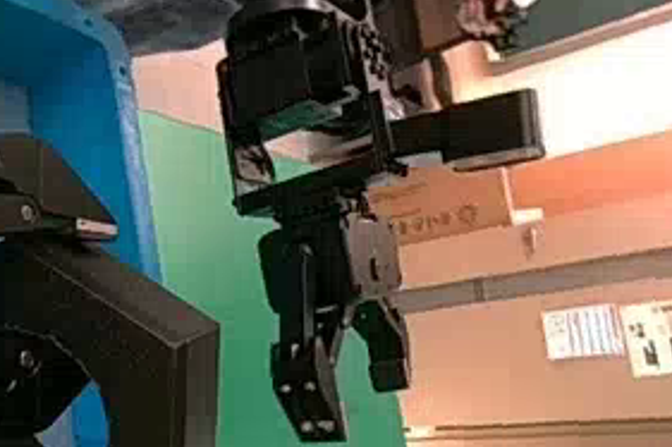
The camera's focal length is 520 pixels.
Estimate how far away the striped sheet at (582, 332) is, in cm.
217.4
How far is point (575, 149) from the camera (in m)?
2.45
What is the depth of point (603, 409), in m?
2.08
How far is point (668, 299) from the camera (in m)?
2.03
